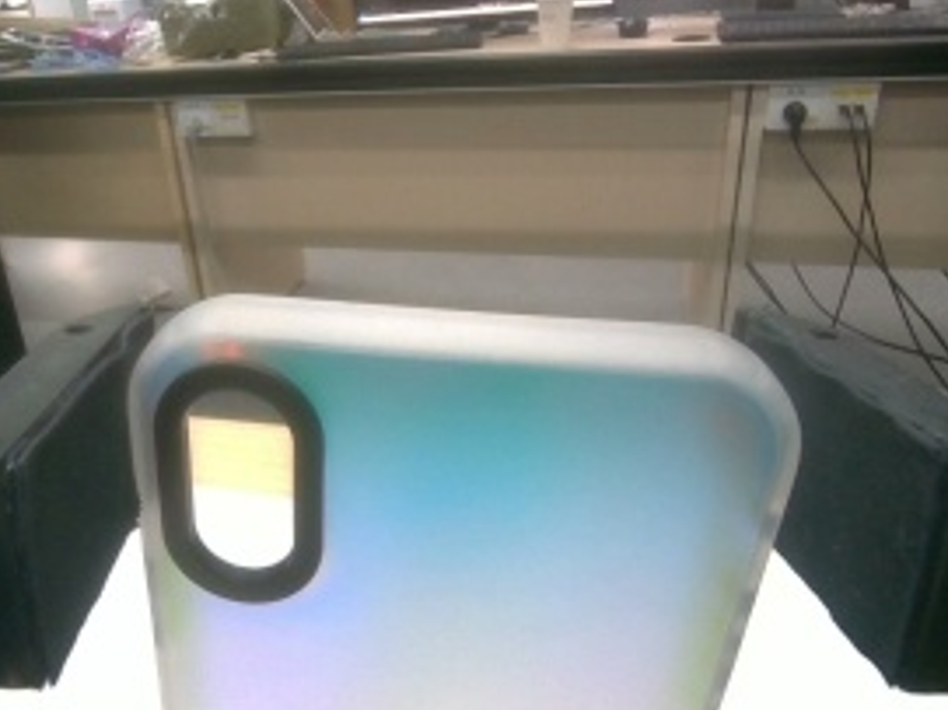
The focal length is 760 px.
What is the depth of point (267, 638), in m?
0.092
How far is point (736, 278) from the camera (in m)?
1.508
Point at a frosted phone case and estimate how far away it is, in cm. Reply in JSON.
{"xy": [543, 459], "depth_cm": 8.2}
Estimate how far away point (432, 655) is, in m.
0.091
